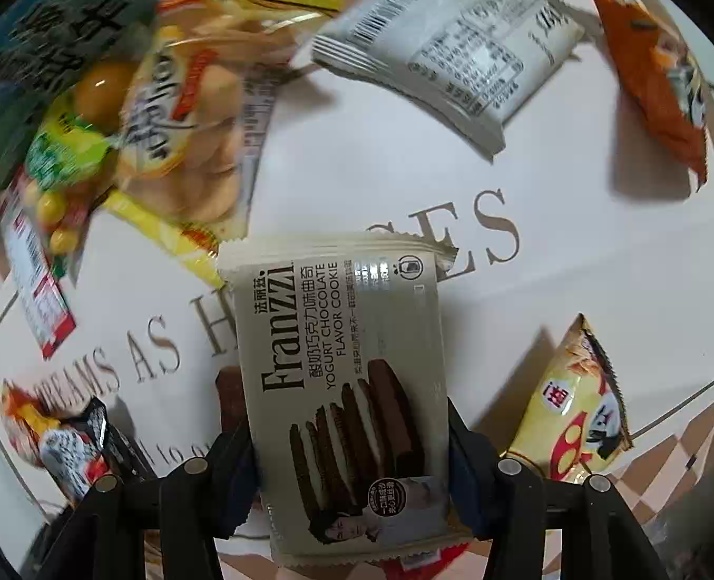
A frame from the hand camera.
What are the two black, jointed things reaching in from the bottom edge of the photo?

Gripper fingers

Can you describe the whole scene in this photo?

A black two-fingered gripper reaches in from the bottom, with a packaged snack between its fingers. Several other colourful snack packets lie around on a pale surface printed with large letters. A brown and cream diamond pattern shows along the lower right.

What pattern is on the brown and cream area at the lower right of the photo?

A diamond check pattern

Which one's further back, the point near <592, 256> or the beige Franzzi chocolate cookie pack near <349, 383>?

The point near <592, 256>

